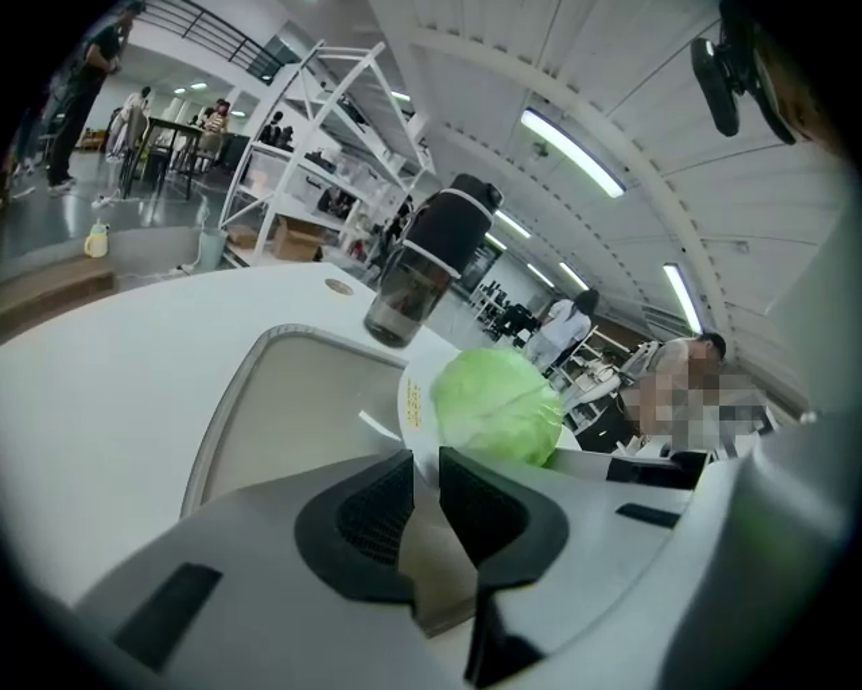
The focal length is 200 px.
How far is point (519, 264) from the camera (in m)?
4.942
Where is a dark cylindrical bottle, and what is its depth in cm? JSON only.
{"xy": [445, 233], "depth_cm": 22.3}
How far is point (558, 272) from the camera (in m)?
4.565
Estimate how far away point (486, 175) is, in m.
3.350
